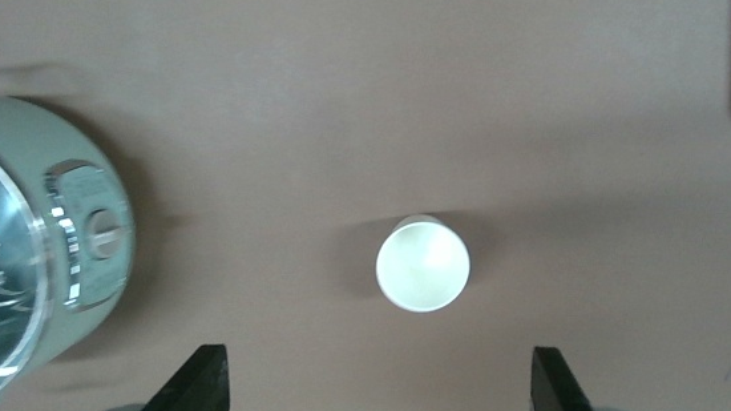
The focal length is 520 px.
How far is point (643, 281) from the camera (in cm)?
52.5
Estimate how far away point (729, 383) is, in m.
0.543
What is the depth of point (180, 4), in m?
0.475
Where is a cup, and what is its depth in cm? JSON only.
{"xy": [429, 283], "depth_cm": 45.4}
